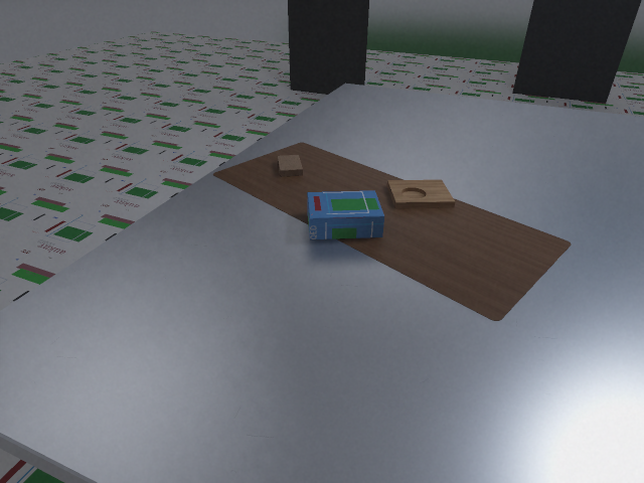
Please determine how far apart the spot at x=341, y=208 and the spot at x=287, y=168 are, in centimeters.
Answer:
20.4
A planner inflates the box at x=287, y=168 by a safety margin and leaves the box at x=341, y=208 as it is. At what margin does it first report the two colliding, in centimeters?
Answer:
13.1
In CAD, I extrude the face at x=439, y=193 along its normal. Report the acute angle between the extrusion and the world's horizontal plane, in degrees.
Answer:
90
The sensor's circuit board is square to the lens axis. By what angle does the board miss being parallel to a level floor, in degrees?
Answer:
57
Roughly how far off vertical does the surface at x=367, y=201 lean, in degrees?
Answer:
90
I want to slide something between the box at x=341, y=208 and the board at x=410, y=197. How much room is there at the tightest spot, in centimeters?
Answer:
3.5
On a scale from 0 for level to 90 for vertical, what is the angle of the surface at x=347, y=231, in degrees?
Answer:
90
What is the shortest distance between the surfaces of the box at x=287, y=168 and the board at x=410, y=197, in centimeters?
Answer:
14.8
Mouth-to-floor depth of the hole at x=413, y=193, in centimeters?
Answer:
0.7
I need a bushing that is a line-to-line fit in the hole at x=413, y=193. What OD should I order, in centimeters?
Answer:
3.9
